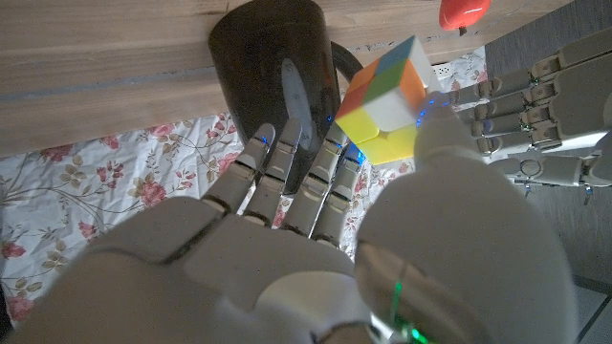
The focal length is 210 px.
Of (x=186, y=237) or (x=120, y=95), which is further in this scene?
(x=120, y=95)

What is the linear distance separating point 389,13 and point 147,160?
22.79 inches

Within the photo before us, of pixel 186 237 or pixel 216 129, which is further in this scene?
pixel 216 129

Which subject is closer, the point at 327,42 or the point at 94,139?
the point at 327,42

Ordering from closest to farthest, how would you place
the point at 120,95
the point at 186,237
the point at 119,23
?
the point at 186,237, the point at 119,23, the point at 120,95

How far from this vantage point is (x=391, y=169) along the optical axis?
719 millimetres

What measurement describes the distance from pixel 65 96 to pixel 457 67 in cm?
109.6

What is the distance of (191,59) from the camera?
11.29 inches

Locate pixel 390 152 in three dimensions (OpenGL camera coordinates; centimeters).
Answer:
(5.2, 1.6, -13.7)

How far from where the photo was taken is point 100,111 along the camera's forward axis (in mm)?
351

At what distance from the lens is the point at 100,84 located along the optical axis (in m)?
0.280

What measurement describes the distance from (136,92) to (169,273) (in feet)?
1.269

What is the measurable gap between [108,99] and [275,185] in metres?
0.364

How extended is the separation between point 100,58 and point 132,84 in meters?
0.072

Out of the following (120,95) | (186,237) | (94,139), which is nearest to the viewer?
(186,237)

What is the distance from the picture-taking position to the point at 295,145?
15.2 cm

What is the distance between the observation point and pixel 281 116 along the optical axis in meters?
0.236

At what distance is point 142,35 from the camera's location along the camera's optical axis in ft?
0.721

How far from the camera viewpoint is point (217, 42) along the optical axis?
9.60 inches

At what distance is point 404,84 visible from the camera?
10.7 centimetres

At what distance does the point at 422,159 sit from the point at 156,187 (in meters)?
0.611

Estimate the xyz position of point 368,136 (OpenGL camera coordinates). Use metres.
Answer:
(0.037, 0.025, -0.133)

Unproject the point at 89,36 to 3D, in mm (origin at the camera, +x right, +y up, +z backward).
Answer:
(-207, 124, -202)
